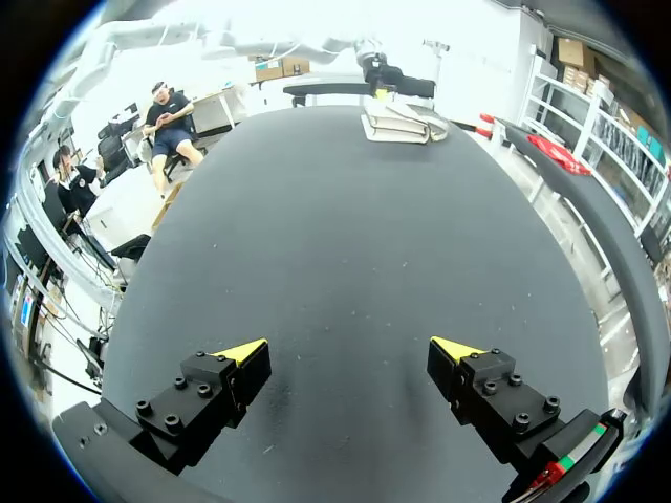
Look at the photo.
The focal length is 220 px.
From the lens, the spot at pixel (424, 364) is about 166 mm away.
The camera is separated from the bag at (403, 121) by 392 mm.
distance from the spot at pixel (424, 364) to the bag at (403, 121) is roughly 447 mm
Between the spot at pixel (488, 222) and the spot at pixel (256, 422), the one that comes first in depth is the spot at pixel (256, 422).
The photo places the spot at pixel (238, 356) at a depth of 88 mm.
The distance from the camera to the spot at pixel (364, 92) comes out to 1094 mm.
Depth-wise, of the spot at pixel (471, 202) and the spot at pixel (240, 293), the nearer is the spot at pixel (240, 293).
